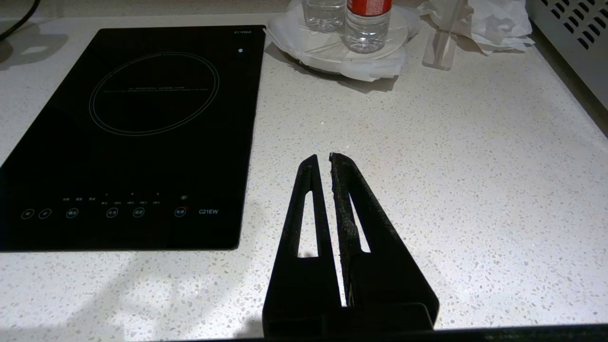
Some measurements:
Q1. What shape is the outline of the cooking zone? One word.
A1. Oval

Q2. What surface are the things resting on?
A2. They are on a pale, speckled countertop.

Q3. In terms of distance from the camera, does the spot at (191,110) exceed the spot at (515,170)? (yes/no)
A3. Yes.

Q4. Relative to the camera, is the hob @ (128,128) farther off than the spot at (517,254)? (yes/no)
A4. Yes.

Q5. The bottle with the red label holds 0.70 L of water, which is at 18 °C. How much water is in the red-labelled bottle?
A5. The red-labelled bottle holds 0.70 L of water.

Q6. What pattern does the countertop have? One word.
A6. Speckled

